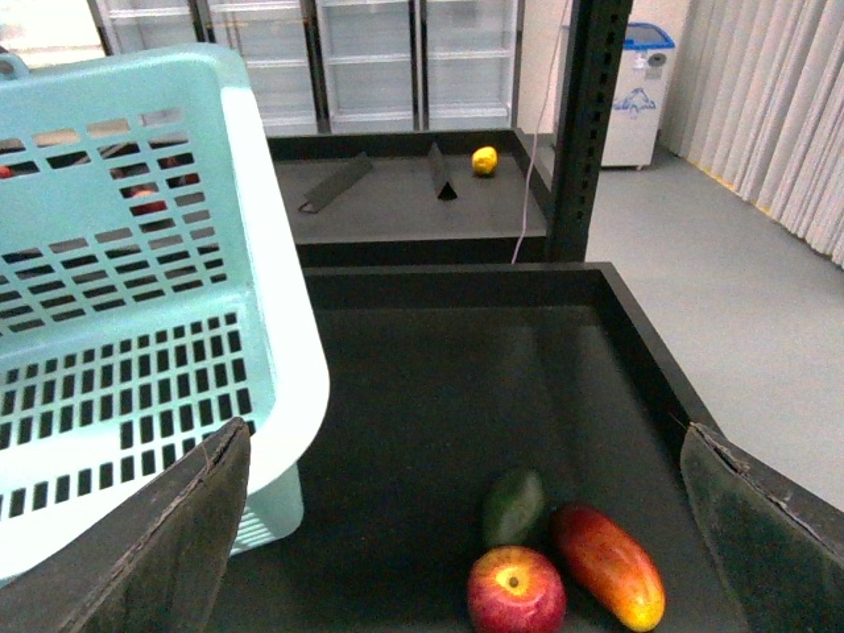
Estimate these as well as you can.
<question>Calculate the end-effector-frame translation, excluding approach, that aligns the gripper with the dark green oval fruit located at (514, 501). Give it in cm.</question>
<answer>8.1 right and 33.5 down</answer>
<question>Calculate the end-effector-frame translation, excluding approach, that aligns the gripper with the round red apple located at (517, 594). Give it in cm.</question>
<answer>6.7 right and 32.3 down</answer>
<question>Calculate the end-effector-frame translation, excluding approach, that aligns the gripper with the elongated red fruit located at (604, 559). Give it in cm.</question>
<answer>14.9 right and 33.3 down</answer>
<question>Report the distance the dark green oval fruit located at (514, 501) lies ahead of the fingertips along the gripper's heading. Give it in cm. Just the number.</question>
<answer>27.7</answer>
<question>How much reach is still needed along the approach axis to get level with the elongated red fruit located at (604, 559), in cm? Just the number.</question>
<answer>21.2</answer>
<question>how far do the fingers have to go forward to get to the round red apple located at (517, 594)
Give it in cm. Just the number.</question>
<answer>17.5</answer>
